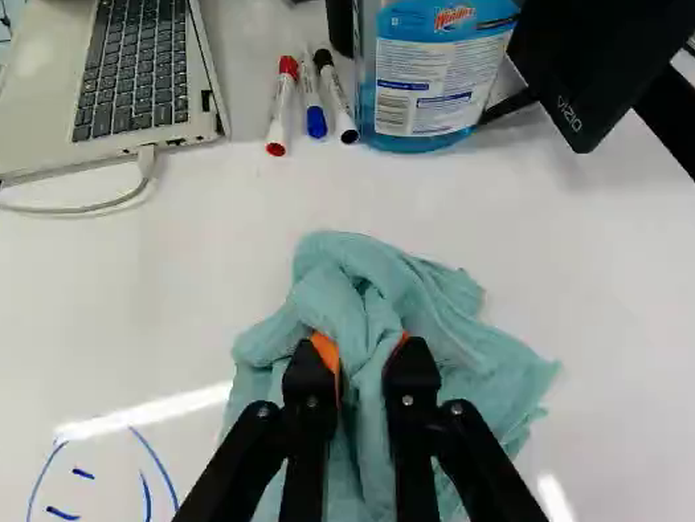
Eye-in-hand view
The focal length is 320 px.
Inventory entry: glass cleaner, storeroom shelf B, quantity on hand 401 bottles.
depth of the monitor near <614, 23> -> 7.2 inches
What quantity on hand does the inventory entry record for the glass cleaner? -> The inventory entry records 401 bottles of glass cleaner on hand.
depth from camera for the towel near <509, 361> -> 7.5 inches
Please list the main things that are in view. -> In view are a laptop with a cable, three markers, a bottle of blue liquid, a black object marked VIZIO, a teal cloth, a black gripper with orange parts, and blue marker lines on a white surface.
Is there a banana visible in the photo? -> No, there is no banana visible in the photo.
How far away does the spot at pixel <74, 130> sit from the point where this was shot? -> 11.7 inches
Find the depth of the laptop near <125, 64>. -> 13.2 inches
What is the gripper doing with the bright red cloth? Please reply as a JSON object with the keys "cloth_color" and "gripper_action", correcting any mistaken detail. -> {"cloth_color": "teal, not bright red", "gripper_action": "pinching the cloth between its fingers"}
